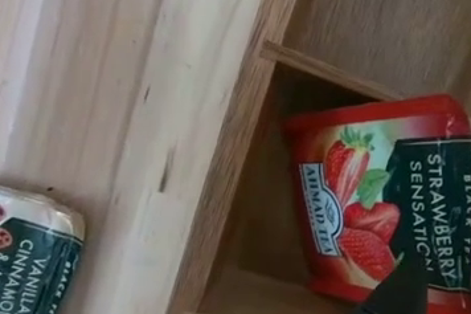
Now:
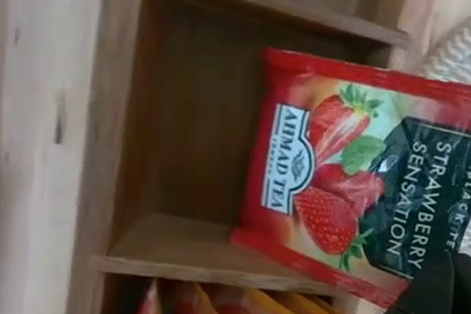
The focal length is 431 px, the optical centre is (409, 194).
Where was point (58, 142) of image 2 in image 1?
[162, 190]
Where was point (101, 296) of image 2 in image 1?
out of view
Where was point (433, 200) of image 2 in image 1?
moved
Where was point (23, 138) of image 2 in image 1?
[133, 183]
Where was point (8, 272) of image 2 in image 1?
[96, 303]
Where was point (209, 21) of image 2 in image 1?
[312, 95]
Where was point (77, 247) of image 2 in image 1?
[172, 300]
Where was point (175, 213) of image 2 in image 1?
[252, 268]
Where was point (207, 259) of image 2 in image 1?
out of view
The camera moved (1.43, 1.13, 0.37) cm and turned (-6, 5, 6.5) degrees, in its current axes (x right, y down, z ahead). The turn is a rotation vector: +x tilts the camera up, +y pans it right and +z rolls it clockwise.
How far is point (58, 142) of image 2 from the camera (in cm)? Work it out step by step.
In image 1: (162, 190)
Lens distortion: small
With the camera's turn undone = (162, 190) rotated by (6, -5, -6.5) degrees = (107, 175)
Parallax in x = 107 - 58 = 49 px
Pixels from centre = 107 - 409 = -302 px
Depth = (focal length · move right - pixels from centre · move ahead) / parallax = (431 · 1.43 - (-302) · 0.37) / 49 = (616.33 - (-111.74)) / 49 = 728.07 / 49 = 14.9 cm
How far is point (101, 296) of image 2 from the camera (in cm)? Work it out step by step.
In image 1: out of view, so can't triangulate
Depth by eye ≈ 11.6 cm
